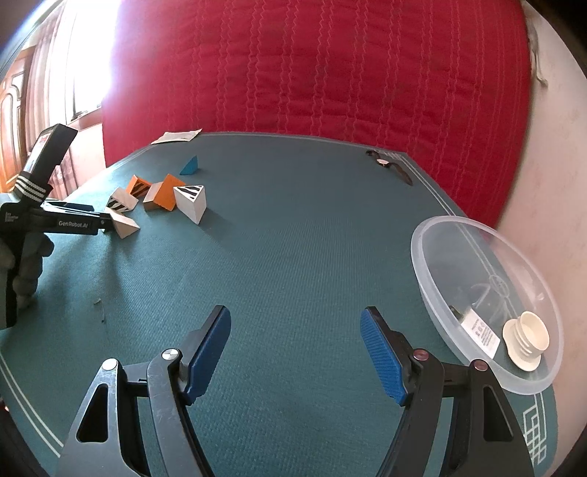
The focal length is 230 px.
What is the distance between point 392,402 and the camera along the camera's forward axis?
107 mm

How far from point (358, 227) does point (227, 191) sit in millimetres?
181

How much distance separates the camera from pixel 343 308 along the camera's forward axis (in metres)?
0.164

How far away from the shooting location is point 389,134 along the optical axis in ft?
1.841

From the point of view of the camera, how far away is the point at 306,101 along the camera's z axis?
1.793 feet

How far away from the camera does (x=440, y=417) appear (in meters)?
0.094

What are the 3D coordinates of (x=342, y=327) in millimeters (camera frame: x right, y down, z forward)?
(34, 55, 151)

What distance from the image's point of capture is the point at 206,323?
92 mm

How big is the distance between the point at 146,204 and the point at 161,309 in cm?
16.9

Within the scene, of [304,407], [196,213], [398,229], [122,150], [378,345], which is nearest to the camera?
[378,345]

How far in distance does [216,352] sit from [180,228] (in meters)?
0.178

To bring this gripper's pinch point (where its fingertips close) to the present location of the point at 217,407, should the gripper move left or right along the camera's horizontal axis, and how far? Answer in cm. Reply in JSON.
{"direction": "left", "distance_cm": 4.5}

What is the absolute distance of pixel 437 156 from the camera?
56.3 cm

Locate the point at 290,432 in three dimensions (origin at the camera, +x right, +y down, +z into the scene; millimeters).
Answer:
(-2, 100, 94)

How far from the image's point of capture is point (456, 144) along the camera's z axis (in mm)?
521

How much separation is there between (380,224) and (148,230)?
0.275 meters

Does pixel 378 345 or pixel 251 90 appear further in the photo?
pixel 251 90

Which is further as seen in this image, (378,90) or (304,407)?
(378,90)

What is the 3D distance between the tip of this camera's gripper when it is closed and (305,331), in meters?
0.027

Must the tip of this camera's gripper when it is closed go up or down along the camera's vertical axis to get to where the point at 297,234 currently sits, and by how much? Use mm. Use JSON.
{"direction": "up", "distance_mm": 52}

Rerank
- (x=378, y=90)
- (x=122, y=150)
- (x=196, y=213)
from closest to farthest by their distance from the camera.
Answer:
(x=196, y=213), (x=378, y=90), (x=122, y=150)

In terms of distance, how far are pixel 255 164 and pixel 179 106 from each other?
19.24 inches

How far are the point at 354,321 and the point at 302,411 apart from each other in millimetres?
75

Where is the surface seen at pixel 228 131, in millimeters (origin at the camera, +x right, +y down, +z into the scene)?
(-202, -359, 609)

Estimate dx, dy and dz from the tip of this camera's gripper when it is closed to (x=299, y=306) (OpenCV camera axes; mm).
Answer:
(3, 5, 34)

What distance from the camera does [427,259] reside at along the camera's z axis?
7.89 inches

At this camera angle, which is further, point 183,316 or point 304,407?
point 183,316
